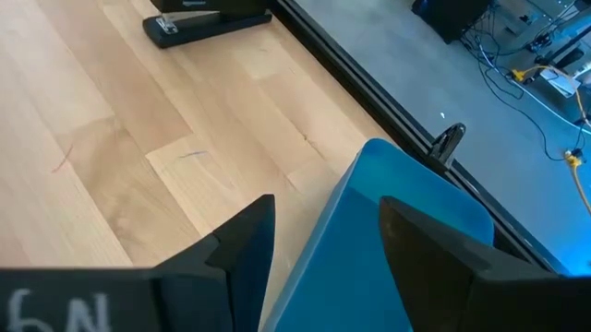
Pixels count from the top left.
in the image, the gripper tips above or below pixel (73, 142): Below.
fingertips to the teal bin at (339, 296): 150 mm.
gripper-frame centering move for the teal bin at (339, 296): Right 23 mm / down 122 mm.
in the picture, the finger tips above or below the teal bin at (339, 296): Above.
